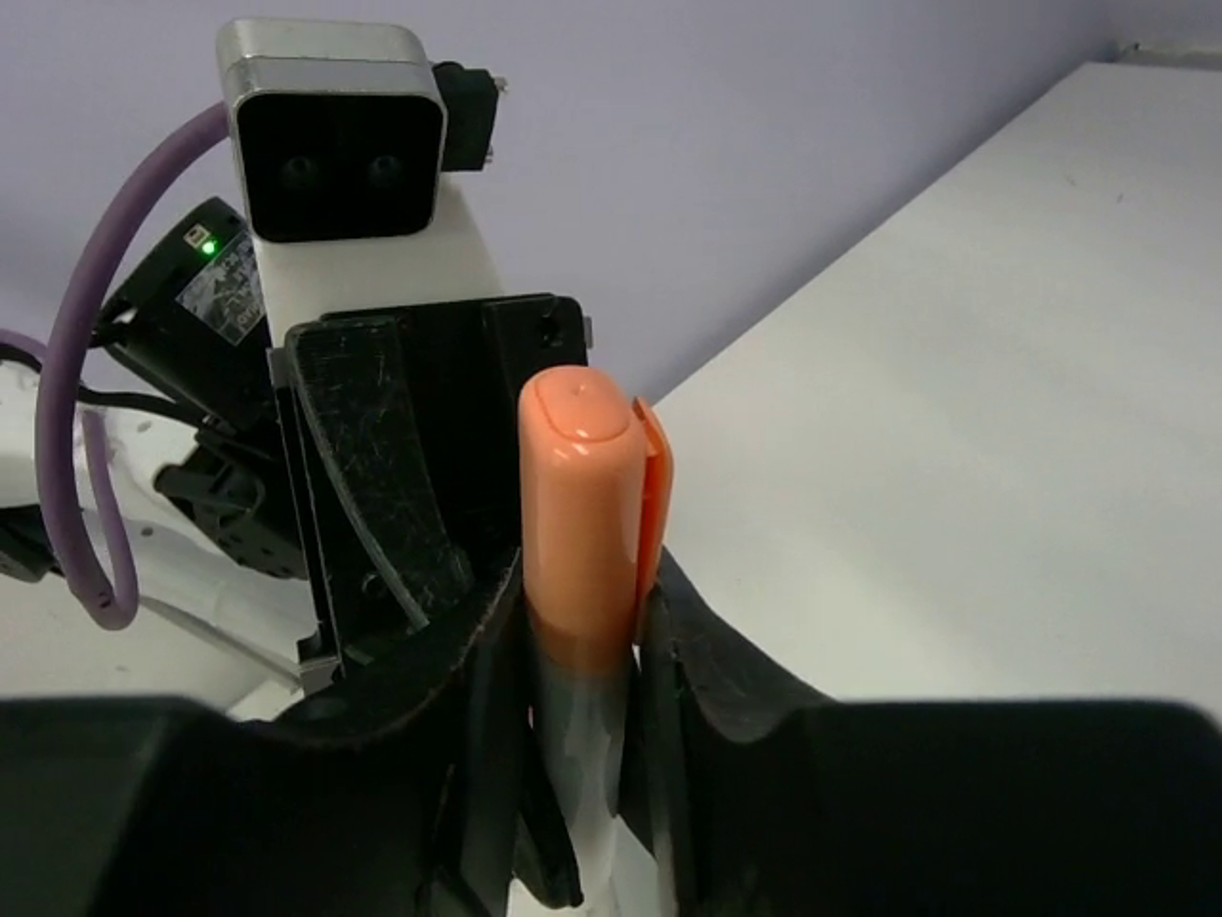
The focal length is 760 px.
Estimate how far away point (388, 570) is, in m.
0.147
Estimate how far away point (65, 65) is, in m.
0.512
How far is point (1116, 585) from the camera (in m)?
0.382
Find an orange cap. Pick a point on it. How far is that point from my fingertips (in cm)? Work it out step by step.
Where the fingertips would meet: pixel (588, 561), depth ≈ 14.9 cm
Orange cap: pixel (583, 440), depth ≈ 9.5 cm
Ahead = object depth - fingertip depth = 9.5 - 14.9 = -5.4 cm
Right of the fingertips ≈ 0.1 cm
Down from the fingertips ≈ -2.2 cm
Distance = √(ahead² + right² + down²) = √((-5.4)² + 0.1² + (-2.2)²) = 5.8 cm
